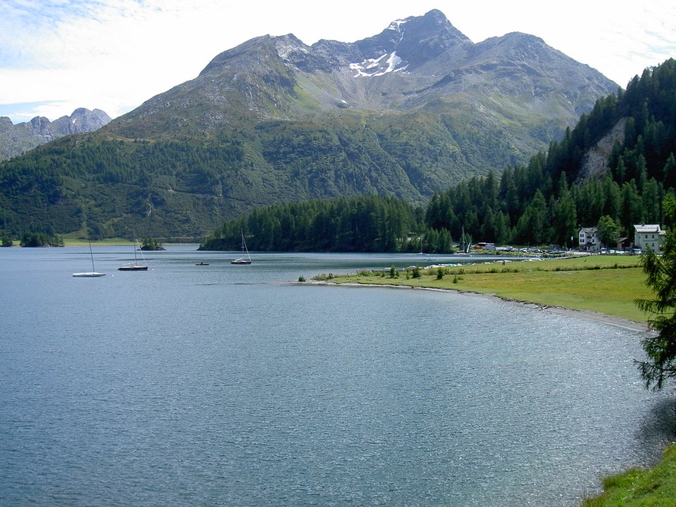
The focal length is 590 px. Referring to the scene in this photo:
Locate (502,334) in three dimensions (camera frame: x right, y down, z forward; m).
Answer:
(15.93, 7.85, 57.34)

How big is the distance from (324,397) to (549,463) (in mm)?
15277

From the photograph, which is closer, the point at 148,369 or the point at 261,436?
the point at 261,436

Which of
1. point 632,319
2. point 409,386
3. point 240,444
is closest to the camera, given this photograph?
point 240,444

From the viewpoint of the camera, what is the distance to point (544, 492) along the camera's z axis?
76.1ft

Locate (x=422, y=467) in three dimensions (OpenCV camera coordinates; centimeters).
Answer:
(376, 953, 2634)

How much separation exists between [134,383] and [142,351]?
12429mm

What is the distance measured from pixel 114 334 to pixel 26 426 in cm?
3226

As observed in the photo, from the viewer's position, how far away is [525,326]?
2418 inches

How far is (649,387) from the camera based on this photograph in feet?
119

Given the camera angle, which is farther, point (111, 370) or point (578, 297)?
point (578, 297)

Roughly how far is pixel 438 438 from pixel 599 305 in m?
47.5

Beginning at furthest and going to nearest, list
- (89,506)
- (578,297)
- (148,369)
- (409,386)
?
(578,297)
(148,369)
(409,386)
(89,506)

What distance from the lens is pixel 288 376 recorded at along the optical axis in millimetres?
43031

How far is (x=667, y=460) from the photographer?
75.9ft

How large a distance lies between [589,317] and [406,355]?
2532 cm

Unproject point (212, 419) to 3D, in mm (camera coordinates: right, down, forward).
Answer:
(-7131, 9464, 33656)

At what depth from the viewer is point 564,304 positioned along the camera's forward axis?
2879 inches

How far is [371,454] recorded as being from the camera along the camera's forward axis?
27906 mm

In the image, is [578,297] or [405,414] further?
[578,297]

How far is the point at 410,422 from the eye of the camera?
106 ft

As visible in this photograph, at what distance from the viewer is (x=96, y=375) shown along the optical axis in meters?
44.8

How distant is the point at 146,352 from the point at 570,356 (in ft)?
119
